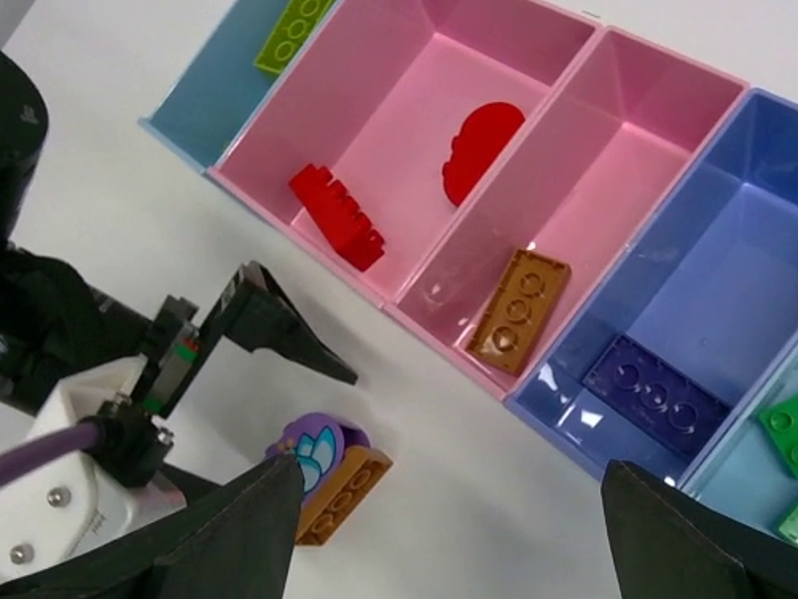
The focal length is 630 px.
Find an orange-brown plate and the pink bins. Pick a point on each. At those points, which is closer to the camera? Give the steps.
Orange-brown plate: pixel (520, 301), depth ≈ 33.2 cm
Pink bins: pixel (418, 90), depth ≈ 39.9 cm
Comparison: 33.2 < 39.9
Closer to the camera: orange-brown plate
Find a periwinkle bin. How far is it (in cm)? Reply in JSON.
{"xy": [768, 234], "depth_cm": 30.3}
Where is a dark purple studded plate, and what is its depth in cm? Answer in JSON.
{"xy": [657, 399], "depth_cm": 29.8}
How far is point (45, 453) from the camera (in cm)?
15.5
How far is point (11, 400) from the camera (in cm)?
23.2
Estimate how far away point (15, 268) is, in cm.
22.7
